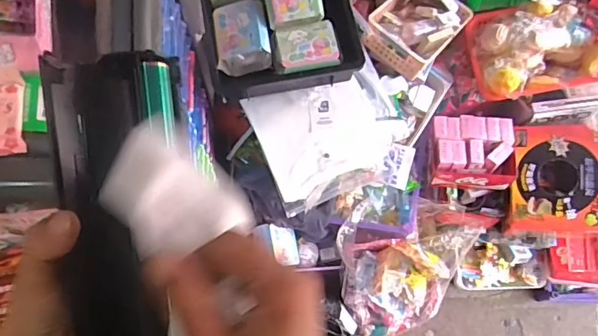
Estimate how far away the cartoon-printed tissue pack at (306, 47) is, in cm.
91.0
